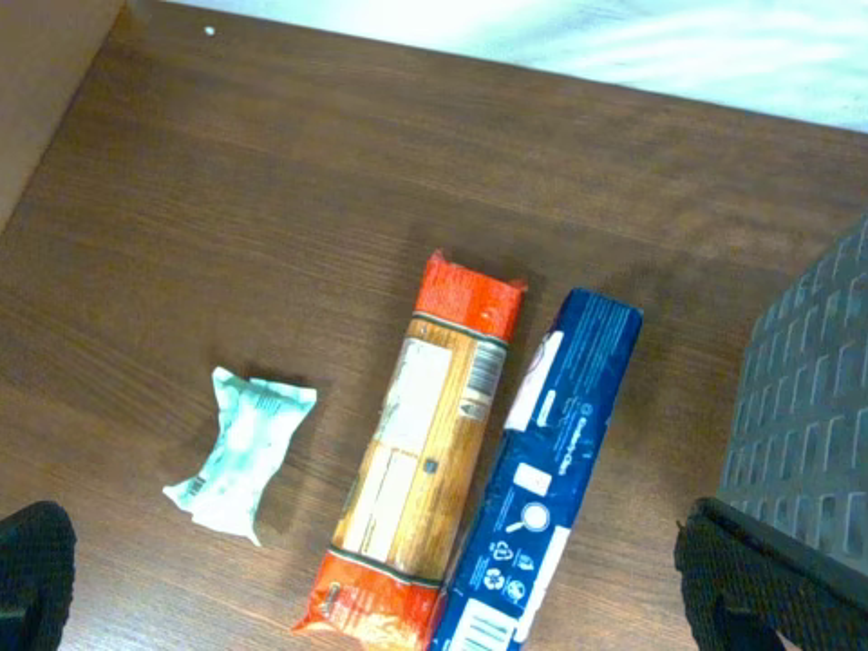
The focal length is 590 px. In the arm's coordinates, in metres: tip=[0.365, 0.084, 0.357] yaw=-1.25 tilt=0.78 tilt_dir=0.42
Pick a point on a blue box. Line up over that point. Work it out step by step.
Blue box: at (565, 400)
Spot straight below the gripper: (444, 521)
Offset right in the image ≈ 0.082 m
Offset up in the image ≈ 0.078 m
Image right, in the arm's axes = (cos(yaw), sin(yaw)) = (cos(-1.25), sin(-1.25)) = (0.315, -0.949)
Image up, in the arm's axes = (-sin(yaw), cos(yaw)) = (0.949, 0.315)
Move = offset right × image right + offset up × image up = 0.082 × (0.315, -0.949) + 0.078 × (0.949, 0.315) = (0.100, -0.053) m
Goal = tip + move = (0.365, 0.084) + (0.100, -0.053) = (0.465, 0.031) m
Distance to move = √(0.100² + (-0.053)²) = 0.113 m
Lined up already (within 0.02 m)? 0.113 ≥ 0.02, so no
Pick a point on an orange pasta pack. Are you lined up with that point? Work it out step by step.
Orange pasta pack: at (384, 563)
Spot straight below the gripper: (444, 521)
Offset right in the image ≈ -0.042 m
Offset up in the image ≈ -0.027 m
Image right, in the arm's axes = (cos(yaw), sin(yaw)) = (cos(-1.25), sin(-1.25)) = (0.315, -0.949)
Image up, in the arm's axes = (-sin(yaw), cos(yaw)) = (0.949, 0.315)
Move = offset right × image right + offset up × image up = -0.042 × (0.315, -0.949) + (-0.027) × (0.949, 0.315) = (-0.039, 0.031) m
Goal = tip + move = (0.365, 0.084) + (-0.039, 0.031) = (0.326, 0.115) m
Distance to move = √((-0.039)² + 0.031²) = 0.050 m
Lined up (within 0.02 m)? 0.050 ≥ 0.02, so no
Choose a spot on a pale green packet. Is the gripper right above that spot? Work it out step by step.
Pale green packet: at (263, 407)
Spot straight below the gripper: (444, 521)
Offset right in the image ≈ -0.137 m
Offset up in the image ≈ 0.082 m
Image right, in the arm's axes = (cos(yaw), sin(yaw)) = (cos(-1.25), sin(-1.25)) = (0.315, -0.949)
Image up, in the arm's axes = (-sin(yaw), cos(yaw)) = (0.949, 0.315)
Move = offset right × image right + offset up × image up = -0.137 × (0.315, -0.949) + 0.082 × (0.949, 0.315) = (0.035, 0.156) m
Goal = tip + move = (0.365, 0.084) + (0.035, 0.156) = (0.400, 0.240) m
Distance to move = √(0.035² + 0.156²) = 0.160 m
Lined up (within 0.02 m)? 0.160 ≥ 0.02, so no
